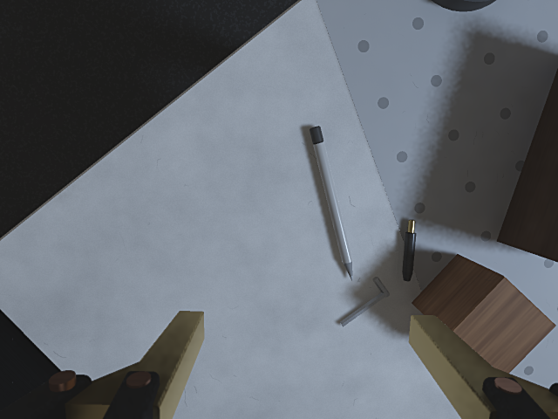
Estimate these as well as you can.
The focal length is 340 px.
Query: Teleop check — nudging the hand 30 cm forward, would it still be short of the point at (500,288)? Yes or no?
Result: no
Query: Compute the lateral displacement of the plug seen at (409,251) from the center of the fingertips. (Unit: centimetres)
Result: Looks like 9.9 cm to the right.
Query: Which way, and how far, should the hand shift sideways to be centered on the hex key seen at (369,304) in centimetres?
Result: Just about 6.9 cm to the right.
